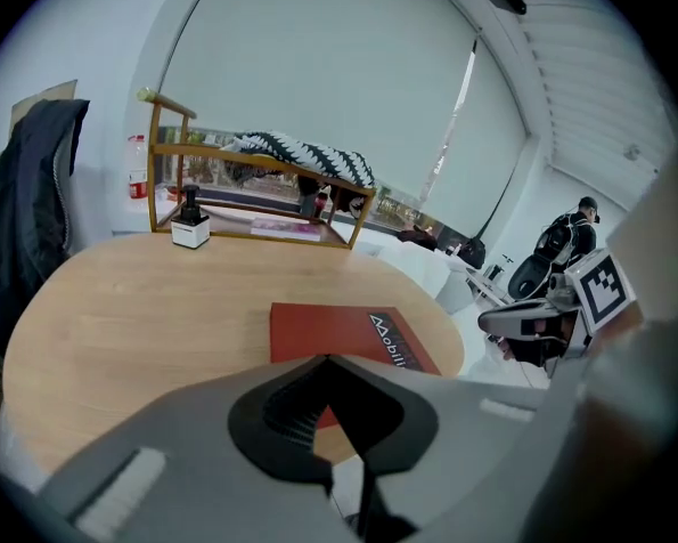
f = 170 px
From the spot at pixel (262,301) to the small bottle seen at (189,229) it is 22.8 centimetres.
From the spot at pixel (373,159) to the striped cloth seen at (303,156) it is 75.0 centimetres.
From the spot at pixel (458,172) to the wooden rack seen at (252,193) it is 164.4 centimetres.
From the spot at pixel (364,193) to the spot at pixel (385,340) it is 44.6 centimetres.
